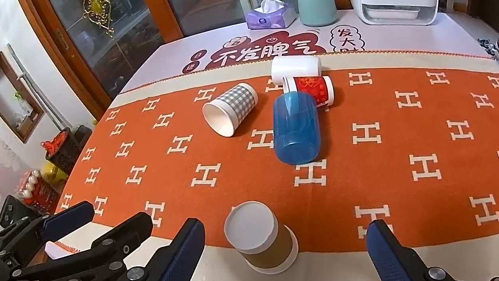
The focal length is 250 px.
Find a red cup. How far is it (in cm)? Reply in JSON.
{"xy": [310, 88], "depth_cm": 40.4}
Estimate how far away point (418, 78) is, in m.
0.457
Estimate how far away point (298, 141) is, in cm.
34.3
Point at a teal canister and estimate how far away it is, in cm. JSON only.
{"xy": [315, 2], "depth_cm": 61.9}
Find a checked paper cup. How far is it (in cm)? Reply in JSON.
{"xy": [231, 112], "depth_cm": 40.8}
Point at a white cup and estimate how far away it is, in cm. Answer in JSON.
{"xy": [295, 67], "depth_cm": 46.2}
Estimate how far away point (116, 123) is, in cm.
59.5
